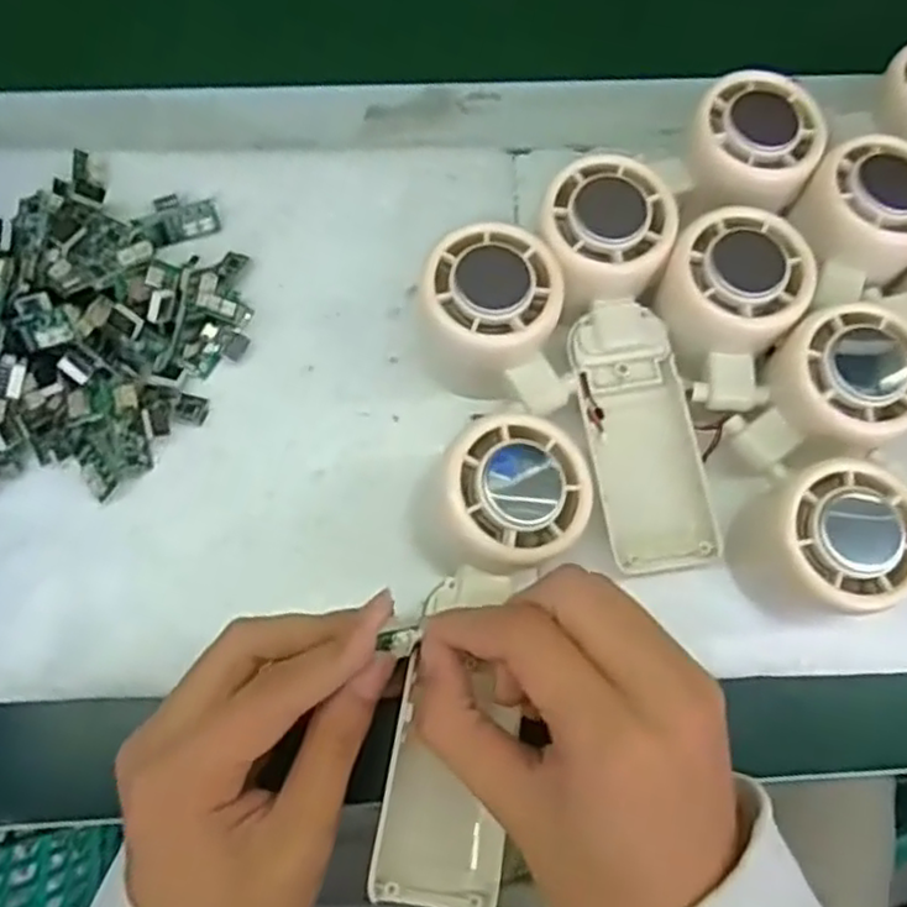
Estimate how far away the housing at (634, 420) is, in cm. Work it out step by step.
Edges: (609, 300), (672, 570)
True span: about 11.2 cm
Span in the image = sqrt((672 - 609)^2 + (570 - 300)^2) = 277 px
Focal length: about 810 px
Depth = focal length * true span / span in the image = 810 * 11.2 / 277 = 32.8 cm
